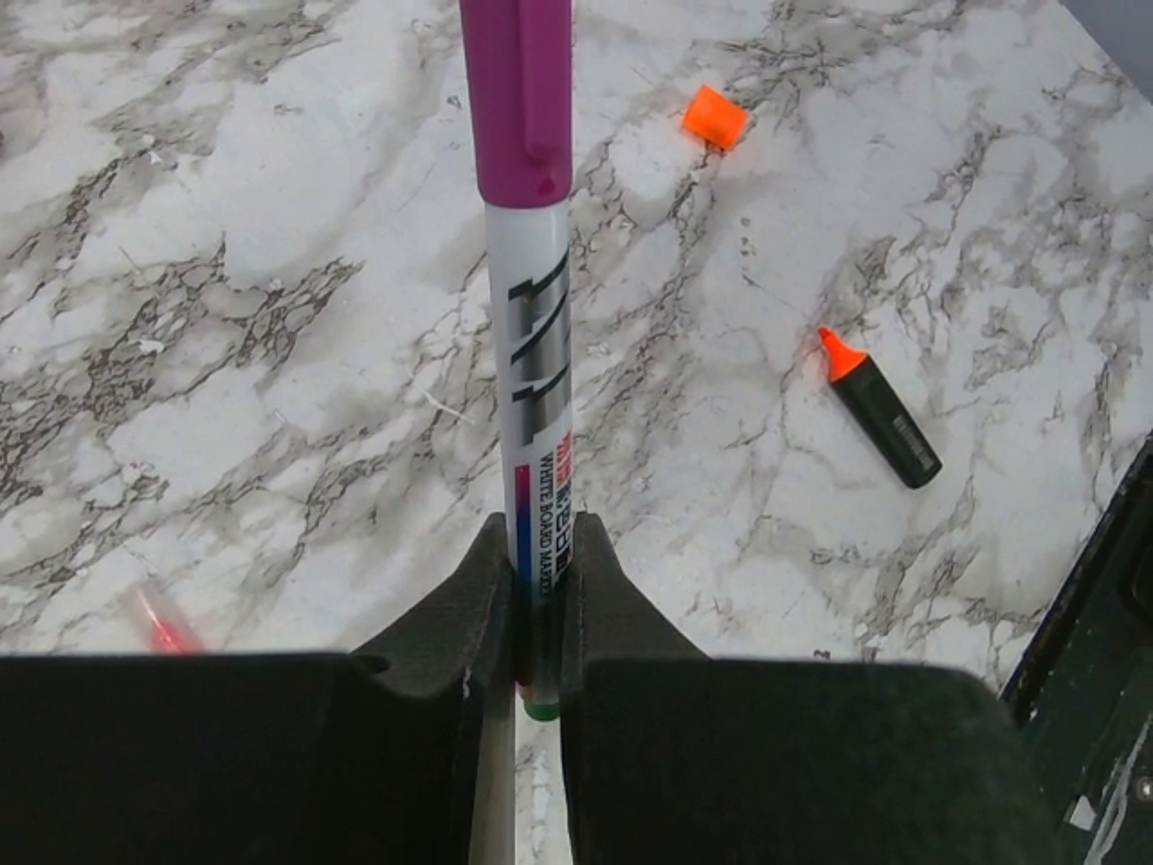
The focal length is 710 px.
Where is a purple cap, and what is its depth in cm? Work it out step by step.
Position in the image: (517, 40)
Edges: (472, 104), (569, 103)
Apparent span = √((569 − 472)² + (104 − 103)²) = 97 px
Physical span ≈ 1.0 cm
Depth = focal length × physical span / apparent span = 710 × 1.0 / 97 = 7.3 cm
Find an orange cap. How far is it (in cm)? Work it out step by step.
Position in the image: (714, 118)
Edges: (690, 104), (741, 131)
Apparent span = √((741 − 690)² + (131 − 104)²) = 58 px
Physical span ≈ 3.1 cm
Depth = focal length × physical span / apparent span = 710 × 3.1 / 58 = 37.9 cm
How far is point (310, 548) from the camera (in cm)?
28.4
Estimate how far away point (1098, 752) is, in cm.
37.4
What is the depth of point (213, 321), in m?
0.293
